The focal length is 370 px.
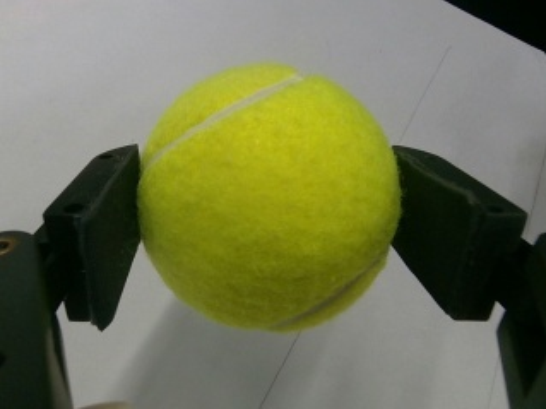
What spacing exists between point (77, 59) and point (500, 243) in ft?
0.739

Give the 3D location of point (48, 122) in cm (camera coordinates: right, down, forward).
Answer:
(-11.7, -4.3, 18.4)

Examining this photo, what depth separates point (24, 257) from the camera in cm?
6.6

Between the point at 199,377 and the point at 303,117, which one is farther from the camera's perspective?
the point at 199,377

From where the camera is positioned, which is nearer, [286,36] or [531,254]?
[531,254]

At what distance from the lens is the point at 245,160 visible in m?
0.079

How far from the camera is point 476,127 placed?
27.6cm

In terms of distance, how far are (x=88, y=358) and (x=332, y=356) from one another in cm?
10.5

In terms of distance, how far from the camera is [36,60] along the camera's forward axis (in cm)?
19.9

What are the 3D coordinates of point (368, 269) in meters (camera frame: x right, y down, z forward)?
(0.023, 0.016, 0.094)

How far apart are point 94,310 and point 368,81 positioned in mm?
245

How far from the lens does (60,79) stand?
19.8 cm

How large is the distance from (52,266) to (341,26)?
0.926 ft

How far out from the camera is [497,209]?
0.081 m

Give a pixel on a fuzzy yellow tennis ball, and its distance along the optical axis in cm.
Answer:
(269, 197), 7.8 cm

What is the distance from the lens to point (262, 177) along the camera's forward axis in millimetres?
78

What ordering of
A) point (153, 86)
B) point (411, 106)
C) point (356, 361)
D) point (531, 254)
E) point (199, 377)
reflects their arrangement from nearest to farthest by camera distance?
point (531, 254), point (199, 377), point (356, 361), point (153, 86), point (411, 106)

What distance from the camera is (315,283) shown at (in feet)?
0.277
